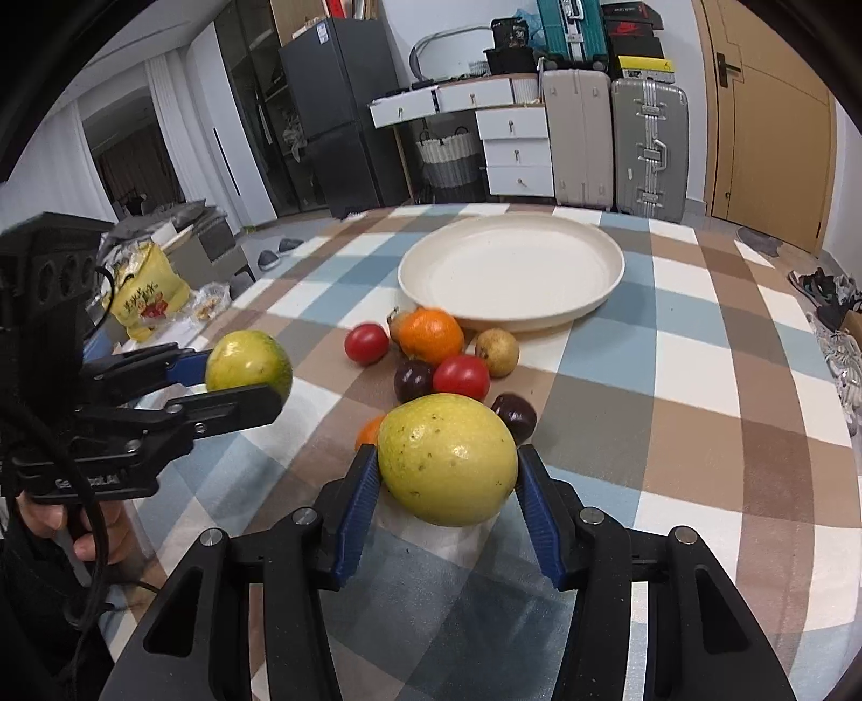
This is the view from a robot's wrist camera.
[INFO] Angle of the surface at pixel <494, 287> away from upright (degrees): 89 deg
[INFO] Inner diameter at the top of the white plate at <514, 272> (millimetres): 191 millimeters
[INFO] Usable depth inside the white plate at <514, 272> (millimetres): 25 millimeters
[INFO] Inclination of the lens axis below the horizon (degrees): 40 deg
